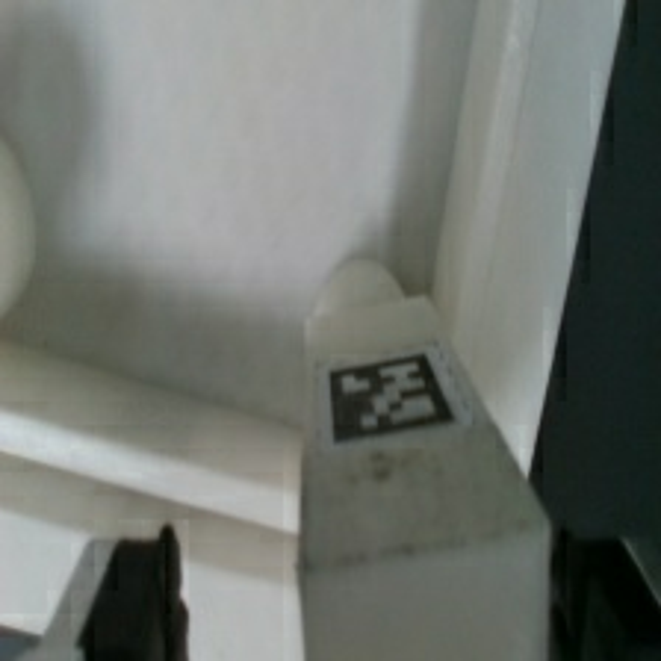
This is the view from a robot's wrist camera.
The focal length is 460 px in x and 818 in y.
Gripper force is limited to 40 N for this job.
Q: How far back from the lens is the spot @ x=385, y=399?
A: Roughly 3.3 in from the viewpoint.
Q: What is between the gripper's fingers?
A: A white block-like part
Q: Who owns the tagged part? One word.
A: Unknown
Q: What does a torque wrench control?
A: How tightly a fastener is turned
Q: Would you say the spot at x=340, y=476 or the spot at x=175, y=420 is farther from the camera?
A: Farther: the spot at x=175, y=420
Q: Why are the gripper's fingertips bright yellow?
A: They aren't yellow; they're black.
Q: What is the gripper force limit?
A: The gripper force is limited to 40 N.
